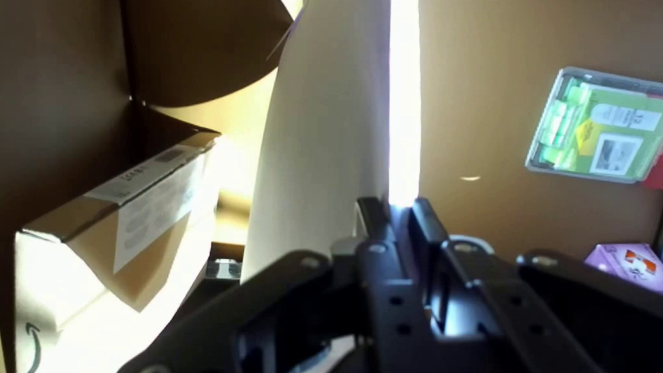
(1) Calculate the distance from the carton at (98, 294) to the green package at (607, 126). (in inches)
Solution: 17.1 inches
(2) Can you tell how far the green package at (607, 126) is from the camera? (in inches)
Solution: 17.3 inches
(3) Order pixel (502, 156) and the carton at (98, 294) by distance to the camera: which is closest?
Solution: The carton at (98, 294)
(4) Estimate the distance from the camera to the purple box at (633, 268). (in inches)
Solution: 20.0 inches
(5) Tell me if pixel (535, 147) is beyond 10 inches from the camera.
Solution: Yes
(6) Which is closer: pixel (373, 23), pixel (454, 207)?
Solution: Pixel (373, 23)
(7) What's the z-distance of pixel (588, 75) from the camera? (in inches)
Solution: 16.9 inches
